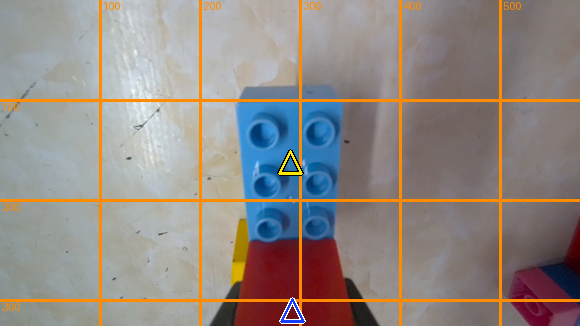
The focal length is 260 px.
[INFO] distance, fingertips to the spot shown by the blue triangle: 26 mm
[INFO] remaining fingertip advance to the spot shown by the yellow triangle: 8 mm
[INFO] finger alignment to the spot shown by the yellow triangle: Left 2 mm and up 48 mm
